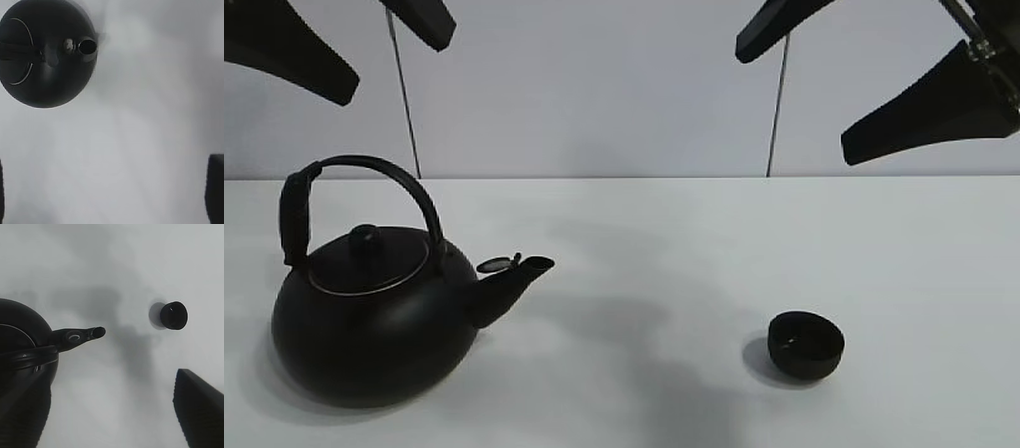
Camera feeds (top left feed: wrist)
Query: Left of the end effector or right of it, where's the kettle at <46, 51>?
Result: left
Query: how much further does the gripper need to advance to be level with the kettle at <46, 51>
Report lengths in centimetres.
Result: 27 cm
